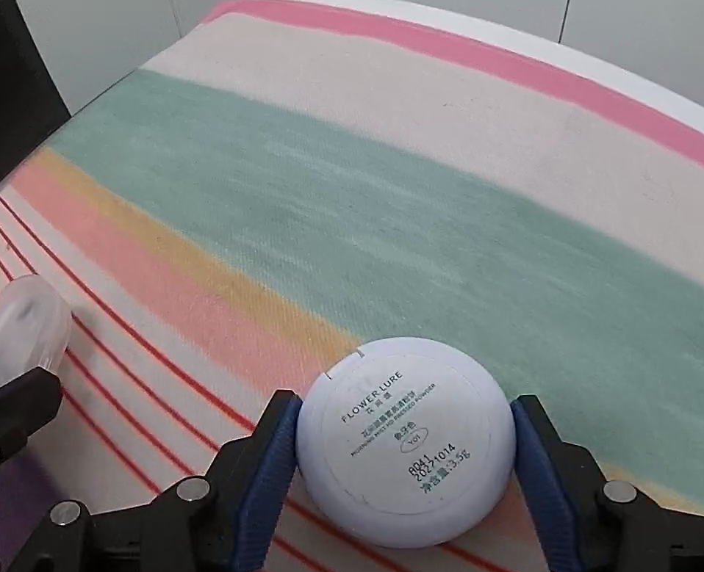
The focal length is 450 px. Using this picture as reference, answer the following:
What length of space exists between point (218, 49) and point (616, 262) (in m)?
0.26

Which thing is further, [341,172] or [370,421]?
[341,172]

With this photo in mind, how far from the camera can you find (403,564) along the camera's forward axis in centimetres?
10.8

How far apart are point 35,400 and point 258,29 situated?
0.26 m

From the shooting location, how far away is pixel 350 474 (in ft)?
0.33

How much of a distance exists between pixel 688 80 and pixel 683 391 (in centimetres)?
86.3

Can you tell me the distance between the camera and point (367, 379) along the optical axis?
0.374 feet

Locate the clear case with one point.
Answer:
[21,330]

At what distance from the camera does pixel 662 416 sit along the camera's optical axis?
0.12 meters

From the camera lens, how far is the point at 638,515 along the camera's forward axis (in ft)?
0.20

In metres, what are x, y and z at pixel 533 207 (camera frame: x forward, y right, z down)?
(0.166, 0.071, -0.031)

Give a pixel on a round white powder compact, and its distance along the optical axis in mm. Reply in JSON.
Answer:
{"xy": [403, 444], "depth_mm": 102}

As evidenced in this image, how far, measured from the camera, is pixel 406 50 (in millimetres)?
233

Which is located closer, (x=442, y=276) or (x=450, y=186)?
(x=442, y=276)

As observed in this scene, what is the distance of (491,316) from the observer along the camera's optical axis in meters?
0.14

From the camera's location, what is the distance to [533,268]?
0.498ft

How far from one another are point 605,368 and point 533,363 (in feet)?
0.08

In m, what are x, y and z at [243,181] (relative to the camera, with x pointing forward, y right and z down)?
(0.188, -0.047, -0.044)

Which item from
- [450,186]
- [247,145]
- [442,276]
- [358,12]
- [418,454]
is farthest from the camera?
[358,12]
